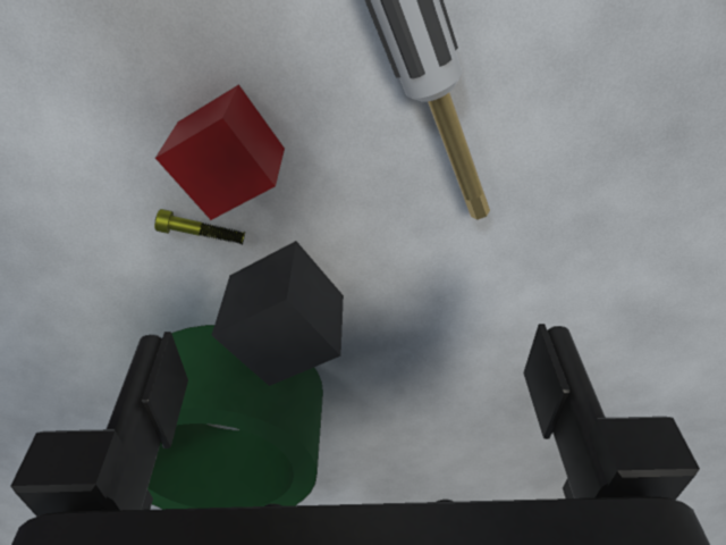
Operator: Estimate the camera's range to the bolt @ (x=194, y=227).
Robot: 21.4 centimeters.
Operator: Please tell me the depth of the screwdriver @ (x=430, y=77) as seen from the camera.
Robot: 16.3 centimeters.
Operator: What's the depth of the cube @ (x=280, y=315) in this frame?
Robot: 20.4 centimeters.
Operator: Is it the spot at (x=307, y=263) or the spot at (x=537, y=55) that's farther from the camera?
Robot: The spot at (x=307, y=263).
